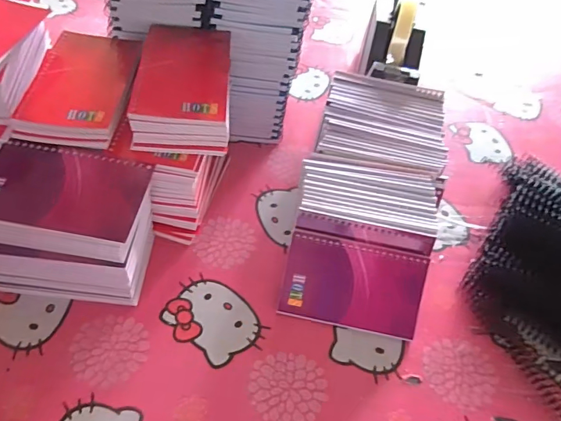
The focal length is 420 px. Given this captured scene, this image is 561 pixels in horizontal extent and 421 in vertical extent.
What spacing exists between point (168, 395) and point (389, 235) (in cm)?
24.6

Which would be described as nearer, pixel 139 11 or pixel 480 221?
pixel 139 11

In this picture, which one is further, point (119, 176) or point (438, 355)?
point (438, 355)

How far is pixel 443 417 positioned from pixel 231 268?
0.231 meters

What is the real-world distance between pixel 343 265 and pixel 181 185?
0.170m

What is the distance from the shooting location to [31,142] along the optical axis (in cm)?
34.1

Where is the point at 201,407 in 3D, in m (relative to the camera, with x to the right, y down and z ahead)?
(-0.067, 0.166, 0.350)

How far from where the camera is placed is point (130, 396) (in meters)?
0.348

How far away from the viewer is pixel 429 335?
419 millimetres

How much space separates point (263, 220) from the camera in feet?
1.542

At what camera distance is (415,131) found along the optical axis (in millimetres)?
481

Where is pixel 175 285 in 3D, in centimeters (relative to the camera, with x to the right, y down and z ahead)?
(-10.4, 7.4, 41.0)

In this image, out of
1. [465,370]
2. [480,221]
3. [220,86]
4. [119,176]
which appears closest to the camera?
[119,176]

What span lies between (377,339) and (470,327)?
0.322 feet

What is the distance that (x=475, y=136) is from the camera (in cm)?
59.8

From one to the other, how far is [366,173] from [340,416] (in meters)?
0.233

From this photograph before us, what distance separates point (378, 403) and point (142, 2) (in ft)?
1.409

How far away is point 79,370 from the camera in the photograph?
1.154 feet

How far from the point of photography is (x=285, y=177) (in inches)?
20.17

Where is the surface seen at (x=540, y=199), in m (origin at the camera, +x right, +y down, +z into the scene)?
(0.269, -0.012, 0.459)

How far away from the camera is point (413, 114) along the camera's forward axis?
1.615 feet

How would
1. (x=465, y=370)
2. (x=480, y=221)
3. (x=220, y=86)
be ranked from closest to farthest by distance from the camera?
(x=220, y=86), (x=465, y=370), (x=480, y=221)

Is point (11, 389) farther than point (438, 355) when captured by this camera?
No
